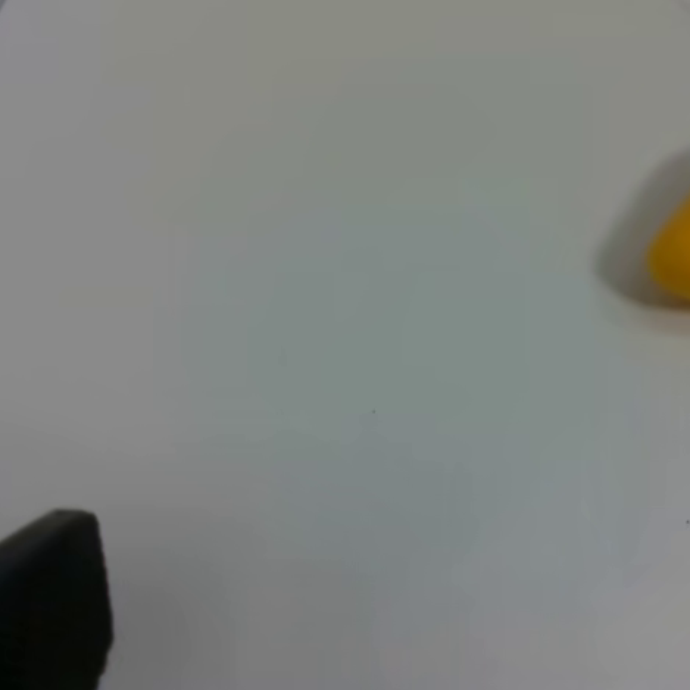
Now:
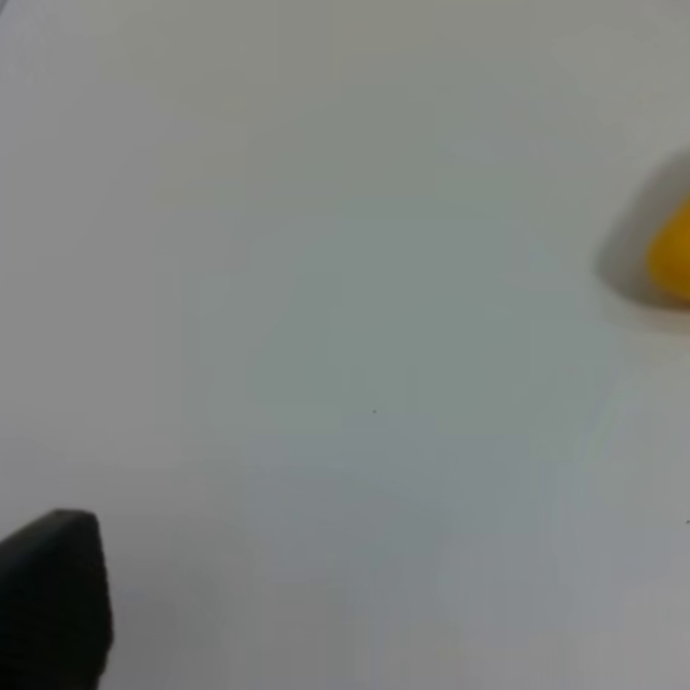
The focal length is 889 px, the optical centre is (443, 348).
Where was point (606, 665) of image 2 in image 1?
[607, 665]
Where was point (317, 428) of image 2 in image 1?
[317, 428]
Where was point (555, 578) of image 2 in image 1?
[555, 578]
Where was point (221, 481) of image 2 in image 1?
[221, 481]
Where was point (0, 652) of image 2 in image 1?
on the gripper
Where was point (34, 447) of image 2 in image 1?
[34, 446]
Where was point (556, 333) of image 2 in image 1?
[557, 333]
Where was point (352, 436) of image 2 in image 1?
[352, 435]
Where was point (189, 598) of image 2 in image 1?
[188, 597]
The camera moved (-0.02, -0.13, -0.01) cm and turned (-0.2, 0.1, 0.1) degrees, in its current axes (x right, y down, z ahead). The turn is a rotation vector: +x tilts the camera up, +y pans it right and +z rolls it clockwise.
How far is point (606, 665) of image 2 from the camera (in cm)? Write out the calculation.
Match in image 1: (607, 665)
Lens distortion: small
With the camera's turn undone = (607, 665) rotated by (0.2, -0.1, -0.1) degrees = (606, 661)
Shift in y = 661 - 665 = -4 px, too small to triangulate
Depth by eye ≈ 34.8 cm
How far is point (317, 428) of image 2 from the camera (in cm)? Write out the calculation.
Match in image 1: (317, 428)
Lens distortion: small
With the camera's turn undone = (317, 428) rotated by (0.2, -0.1, -0.1) degrees = (316, 425)
Shift in y = 425 - 428 = -3 px, too small to triangulate
Depth by eye ≈ 39.6 cm
